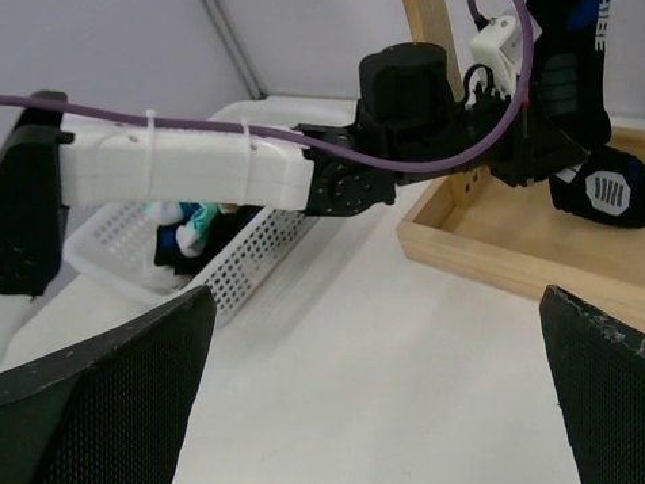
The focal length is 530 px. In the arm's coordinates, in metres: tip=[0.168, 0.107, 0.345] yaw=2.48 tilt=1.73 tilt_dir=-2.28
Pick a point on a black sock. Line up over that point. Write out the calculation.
Black sock: at (577, 57)
Where the gripper would land: below the picture
Gap right in the picture ≈ 0.153 m
Gap up in the picture ≈ 0.374 m
Picture right, in the arm's axes = (cos(yaw), sin(yaw)) = (cos(2.48), sin(2.48)) = (-0.789, 0.614)
Picture up, in the arm's axes = (-sin(yaw), cos(yaw)) = (-0.614, -0.789)
Move = gap right × picture right + gap up × picture up = 0.153 × (-0.789, 0.614) + 0.374 × (-0.614, -0.789) = (-0.350, -0.201) m
Goal = tip + move = (0.168, 0.107) + (-0.350, -0.201) = (-0.182, -0.094) m
Length of the move = √((-0.350)² + (-0.201)²) = 0.404 m
Lined up before moving (within 0.02 m)? 0.404 ≥ 0.02, so no
